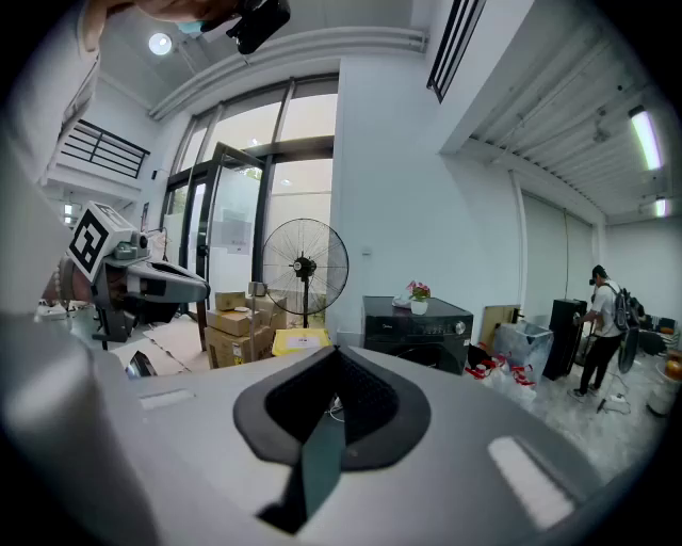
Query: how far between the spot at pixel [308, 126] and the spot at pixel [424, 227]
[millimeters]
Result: approx 2047 mm
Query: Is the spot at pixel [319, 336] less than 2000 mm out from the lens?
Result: Yes
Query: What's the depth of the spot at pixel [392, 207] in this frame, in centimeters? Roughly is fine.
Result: Its depth is about 144 cm.
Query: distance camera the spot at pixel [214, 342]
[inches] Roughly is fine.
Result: It's 42 in away.
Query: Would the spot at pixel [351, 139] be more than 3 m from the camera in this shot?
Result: No
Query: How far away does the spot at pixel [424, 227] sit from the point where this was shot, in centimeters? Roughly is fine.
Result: I'd estimate 141 cm.
